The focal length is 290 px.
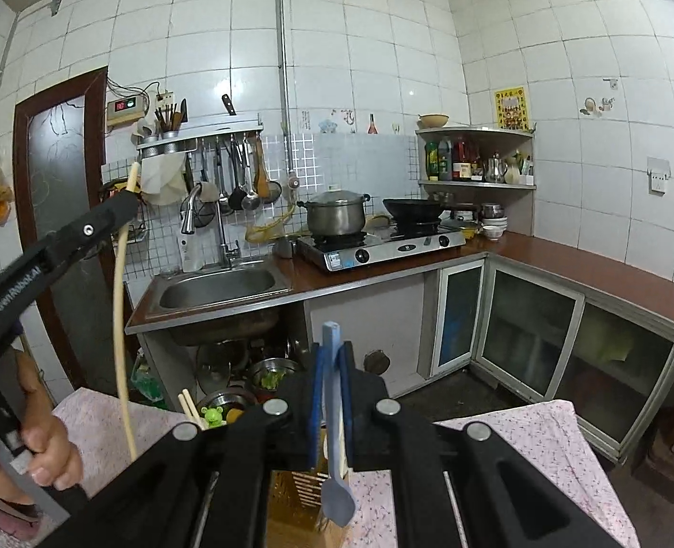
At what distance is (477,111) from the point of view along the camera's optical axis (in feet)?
5.467

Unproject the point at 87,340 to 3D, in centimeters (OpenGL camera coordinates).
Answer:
(-140.3, -37.5, -118.0)

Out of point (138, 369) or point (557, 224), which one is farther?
point (557, 224)

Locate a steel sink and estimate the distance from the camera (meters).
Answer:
[219, 287], 1.061 meters

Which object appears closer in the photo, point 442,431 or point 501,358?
point 442,431

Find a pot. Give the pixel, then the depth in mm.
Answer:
(336, 216), 1142 mm

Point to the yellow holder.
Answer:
(302, 509)

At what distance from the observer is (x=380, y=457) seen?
6.4cm

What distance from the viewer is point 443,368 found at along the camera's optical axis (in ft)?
4.616

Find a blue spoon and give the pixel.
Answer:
(334, 437)

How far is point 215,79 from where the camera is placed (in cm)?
110.6

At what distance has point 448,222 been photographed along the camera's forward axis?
1510 millimetres

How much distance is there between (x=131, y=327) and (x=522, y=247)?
1755 mm

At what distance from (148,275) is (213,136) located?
0.739 metres

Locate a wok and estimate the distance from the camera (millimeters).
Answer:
(412, 208), 1298 millimeters

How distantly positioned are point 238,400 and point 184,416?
0.786 meters

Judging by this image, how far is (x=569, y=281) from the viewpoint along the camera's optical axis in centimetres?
88.2

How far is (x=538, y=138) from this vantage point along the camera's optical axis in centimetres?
130.8

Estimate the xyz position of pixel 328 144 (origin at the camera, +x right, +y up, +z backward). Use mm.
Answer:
(-43, 671, -1429)

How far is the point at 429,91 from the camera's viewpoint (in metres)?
1.575

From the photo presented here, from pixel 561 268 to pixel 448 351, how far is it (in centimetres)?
69.8

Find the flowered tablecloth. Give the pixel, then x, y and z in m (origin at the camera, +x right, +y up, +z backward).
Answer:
(543,442), at (0.319, -0.258, -0.311)

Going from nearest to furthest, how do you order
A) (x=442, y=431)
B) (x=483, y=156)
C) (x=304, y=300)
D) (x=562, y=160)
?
(x=442, y=431) → (x=304, y=300) → (x=562, y=160) → (x=483, y=156)
